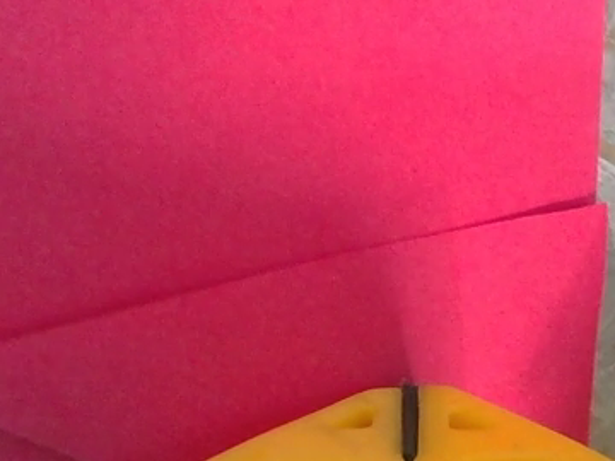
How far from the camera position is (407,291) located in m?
0.092

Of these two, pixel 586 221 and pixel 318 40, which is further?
pixel 586 221

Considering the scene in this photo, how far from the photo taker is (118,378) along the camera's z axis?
77 mm

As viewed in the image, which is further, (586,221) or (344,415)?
(586,221)

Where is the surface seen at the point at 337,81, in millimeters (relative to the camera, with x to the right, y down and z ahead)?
(4, -18, 81)

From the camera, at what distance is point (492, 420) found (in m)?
0.078

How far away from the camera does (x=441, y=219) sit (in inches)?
3.63

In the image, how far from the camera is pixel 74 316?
0.074 metres

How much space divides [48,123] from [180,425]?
0.121ft

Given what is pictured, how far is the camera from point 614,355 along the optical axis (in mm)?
119

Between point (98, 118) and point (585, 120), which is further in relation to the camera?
point (585, 120)

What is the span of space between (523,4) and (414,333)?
0.162 ft

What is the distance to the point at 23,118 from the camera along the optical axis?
0.067 m

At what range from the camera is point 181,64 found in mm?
72

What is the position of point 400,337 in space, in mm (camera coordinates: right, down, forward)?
(13, 15, 93)

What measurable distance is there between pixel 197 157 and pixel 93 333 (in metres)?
0.021

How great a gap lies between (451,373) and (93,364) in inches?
1.96

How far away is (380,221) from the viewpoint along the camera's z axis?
0.088 m

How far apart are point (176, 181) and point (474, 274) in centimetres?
4.5

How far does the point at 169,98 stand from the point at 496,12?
0.047 meters

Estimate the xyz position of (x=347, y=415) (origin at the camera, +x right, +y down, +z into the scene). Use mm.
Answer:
(5, 22, 83)
